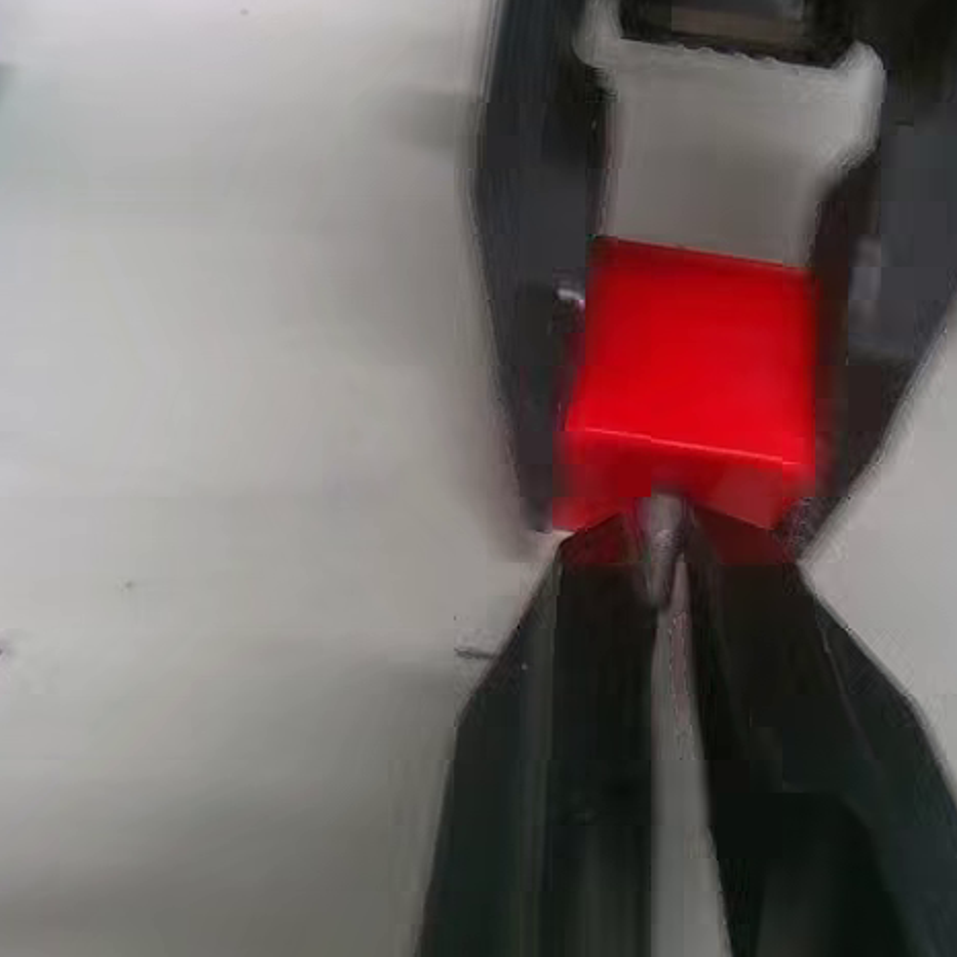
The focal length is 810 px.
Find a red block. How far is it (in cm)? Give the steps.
Position in the image: (693, 387)
Edge pixels: (573, 382), (813, 398)
Span in the image = √((813 - 573)² + (398 - 382)²) = 241 px
Actual span ≈ 2.7 cm
Depth = focal length · actual span / span in the image = 810 · 2.7 / 241 = 9.1 cm
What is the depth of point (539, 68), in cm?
8.8
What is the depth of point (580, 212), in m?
0.089
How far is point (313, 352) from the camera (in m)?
0.121
